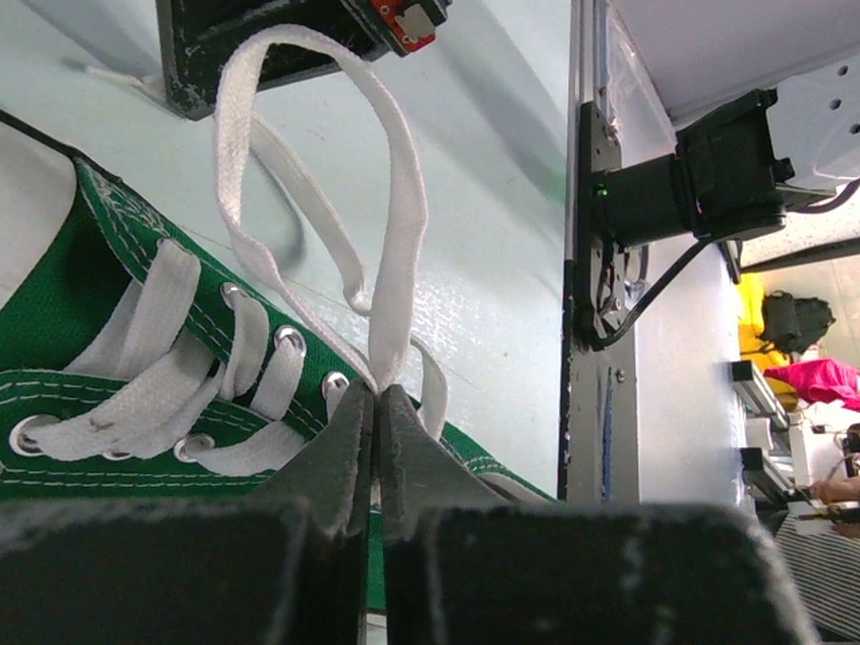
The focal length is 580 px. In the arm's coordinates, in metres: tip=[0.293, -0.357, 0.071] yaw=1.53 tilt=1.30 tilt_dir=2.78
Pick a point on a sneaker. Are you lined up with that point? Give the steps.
Sneaker: pixel (57, 362)
Where the gripper would land if lowered straight down: (234, 413)
Offset right in the picture ~ -0.069 m
Offset up in the picture ~ 0.001 m
Picture right, in the arm's axes = (cos(yaw), sin(yaw)) = (cos(1.53), sin(1.53)) = (0.041, 0.999)
Picture up, in the arm's axes = (-sin(yaw), cos(yaw)) = (-0.999, 0.041)
Move = offset right * picture right + offset up * picture up = -0.069 * (0.041, 0.999) + 0.001 * (-0.999, 0.041) = (-0.004, -0.069) m
Target = tip + move = (0.293, -0.357) + (-0.004, -0.069) = (0.289, -0.426) m
Distance to move = sqrt((-0.004)**2 + (-0.069)**2) = 0.069 m
Lined up (within 0.02 m)? 0.069 >= 0.02, so no
